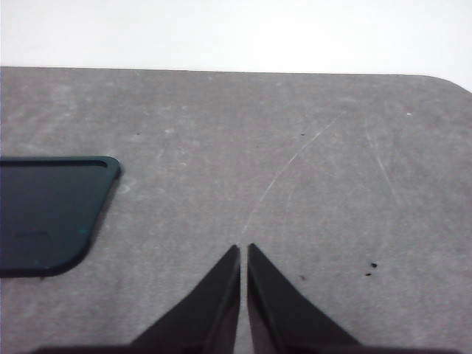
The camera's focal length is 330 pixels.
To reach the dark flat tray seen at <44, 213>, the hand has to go left.
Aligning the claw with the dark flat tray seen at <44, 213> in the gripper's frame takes 0.178 m left and 0.068 m down.
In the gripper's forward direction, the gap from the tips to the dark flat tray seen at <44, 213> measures 0.165 m.
